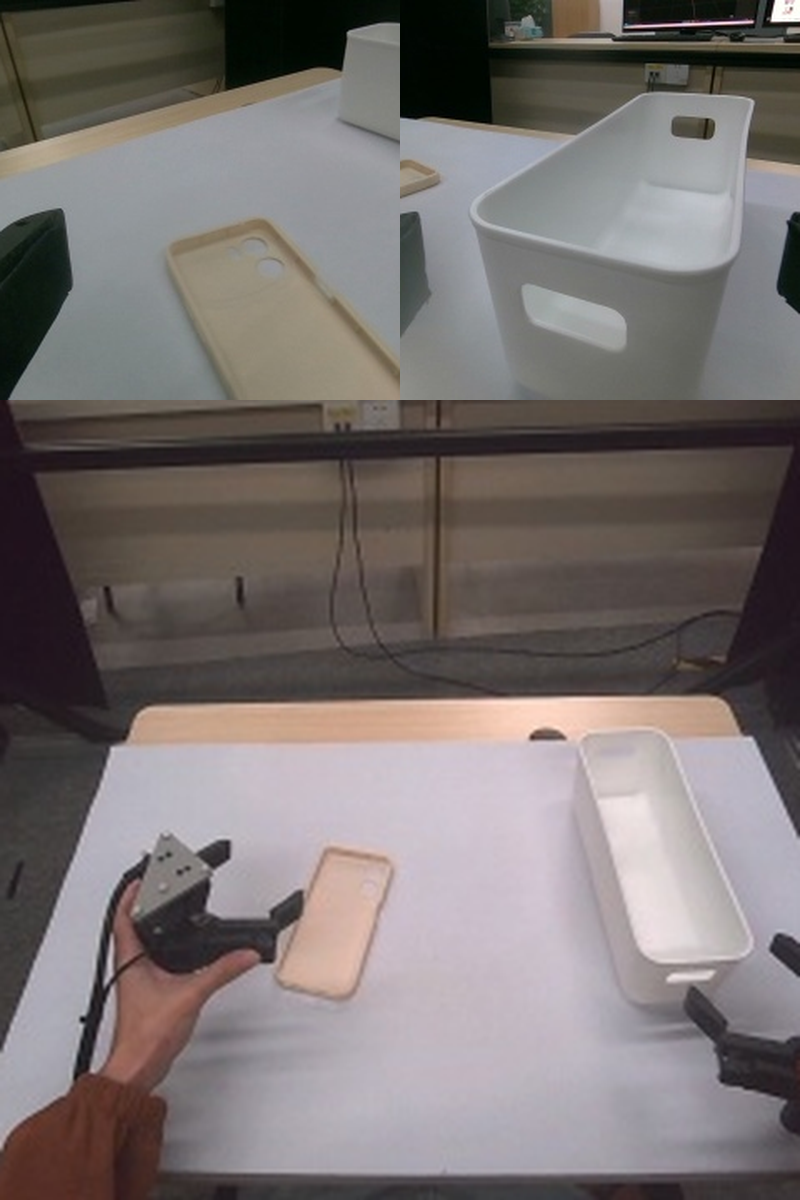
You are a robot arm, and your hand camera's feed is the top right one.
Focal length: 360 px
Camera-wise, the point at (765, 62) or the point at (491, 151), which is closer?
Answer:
point at (491, 151)
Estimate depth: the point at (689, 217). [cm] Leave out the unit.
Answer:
32.9
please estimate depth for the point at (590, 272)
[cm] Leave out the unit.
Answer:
11.8
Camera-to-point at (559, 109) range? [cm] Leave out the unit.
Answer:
172.7
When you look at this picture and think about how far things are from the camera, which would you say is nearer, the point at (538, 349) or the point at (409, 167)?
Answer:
point at (538, 349)
